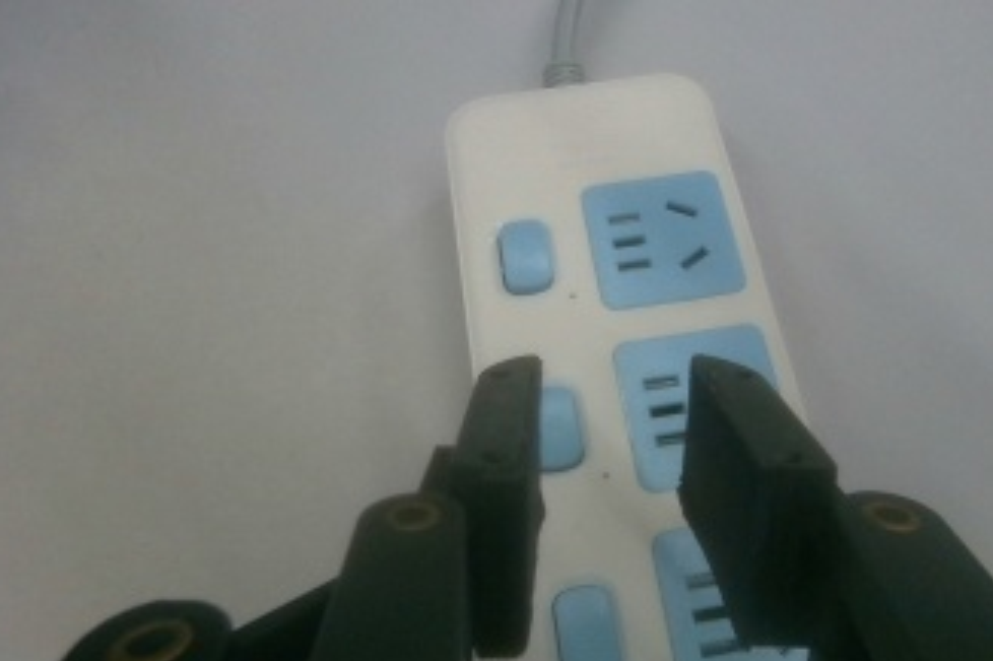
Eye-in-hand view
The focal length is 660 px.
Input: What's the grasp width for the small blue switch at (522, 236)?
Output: About 0.011 m
